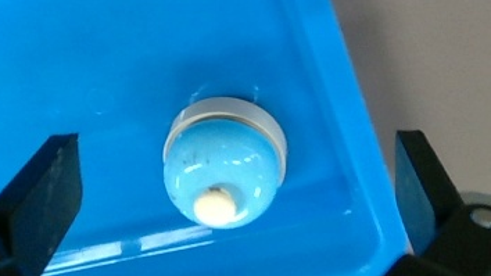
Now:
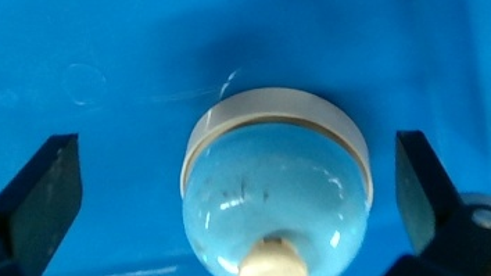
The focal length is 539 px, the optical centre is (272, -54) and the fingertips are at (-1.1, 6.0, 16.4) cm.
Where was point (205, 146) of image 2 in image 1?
[177, 134]
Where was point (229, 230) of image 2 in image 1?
[189, 185]
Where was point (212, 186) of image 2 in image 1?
[178, 158]
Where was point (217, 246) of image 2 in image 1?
[183, 195]
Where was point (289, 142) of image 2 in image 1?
[226, 130]
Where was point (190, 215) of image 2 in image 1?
[167, 178]
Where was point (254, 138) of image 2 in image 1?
[204, 128]
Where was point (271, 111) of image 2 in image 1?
[216, 111]
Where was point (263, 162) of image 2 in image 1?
[210, 143]
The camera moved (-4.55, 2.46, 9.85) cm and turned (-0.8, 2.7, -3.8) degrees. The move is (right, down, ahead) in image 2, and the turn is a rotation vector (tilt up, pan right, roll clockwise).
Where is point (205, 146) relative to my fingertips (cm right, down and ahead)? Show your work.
In image 1: (177, 134)
Lens distortion: small
Corrected for the turn = (177, 134) rotated by (0.8, -2.7, 3.8) degrees = (139, 120)
Disparity in x = 139 − 205 = -66 px
Pixels from centre = 139 − 272 = -133 px
Depth = (focal length × move right − pixels from centre × move ahead) ÷ disparity = (539 × (-4.55) − (-133) × 9.85) ÷ (-66) = (-2452.45 − (-1310.05)) ÷ (-66) = -1142.4 ÷ (-66) = 17.3 cm
Right of the camera = (x − centre x) × depth ÷ focal length = (205 − 272) × 17.3 ÷ 539 = -2.2 cm
Down from the camera = (y − centre y) × depth ÷ focal length = (146 − (-54)) × 17.3 ÷ 539 = 6.4 cm
Offset = (right, down, depth) − fingertips = (-2.2, 6.4, 17.3) − (-1.1, 6.0, 16.4) = (-1.1, 0.4, 0.9) cm
Would closing now pinch that exact spot? maybe
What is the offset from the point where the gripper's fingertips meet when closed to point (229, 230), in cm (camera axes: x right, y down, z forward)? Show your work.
In image 1: (189, 185)
Lens distortion: small
Corrected for the turn = (189, 185) rotated by (0.8, -2.7, 3.8) degrees = (148, 171)
Disparity in x = 148 − 229 = -81 px
Pixels from centre = 148 − 272 = -124 px
Depth = (focal length × move right − pixels from centre × move ahead) ÷ disparity = (539 × (-4.55) − (-124) × 9.85) ÷ (-81) = (-2452.45 − (-1221.4)) ÷ (-81) = -1231.05 ÷ (-81) = 15.2 cm
Right of the camera = (x − centre x) × depth ÷ focal length = (229 − 272) × 15.2 ÷ 539 = -1.2 cm
Down from the camera = (y − centre y) × depth ÷ focal length = (230 − (-54)) × 15.2 ÷ 539 = 8.0 cm
Offset = (right, down, depth) − fingertips = (-1.2, 8.0, 15.2) − (-1.1, 6.0, 16.4) = (-0.1, 2.0, -1.2) cm
Would closing now pinch that exact spot? no
